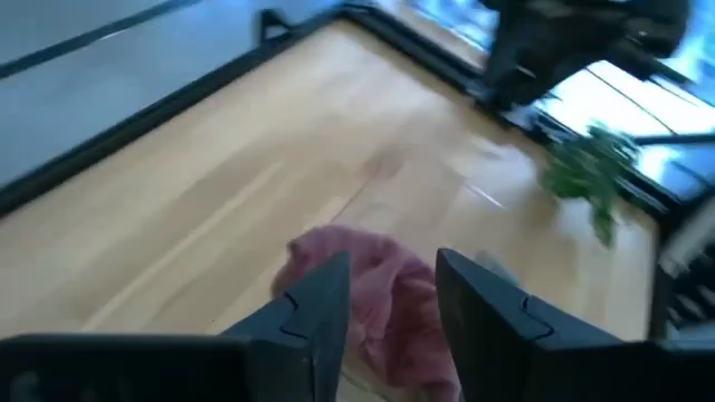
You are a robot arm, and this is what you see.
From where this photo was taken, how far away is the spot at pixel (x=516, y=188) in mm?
611 mm
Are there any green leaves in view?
Yes, there are green leaves towards the right side of the picture.
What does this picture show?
A blurry view from a dark gripper over a pale wooden surface with a crumpled pinkish-red cloth, black framing around it and some greenery to the right.
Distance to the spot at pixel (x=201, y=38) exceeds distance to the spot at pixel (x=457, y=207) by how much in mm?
1329 mm
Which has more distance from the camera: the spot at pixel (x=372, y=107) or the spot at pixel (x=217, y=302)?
The spot at pixel (x=372, y=107)
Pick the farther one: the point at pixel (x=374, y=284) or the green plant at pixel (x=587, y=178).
The green plant
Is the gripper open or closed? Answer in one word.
Open
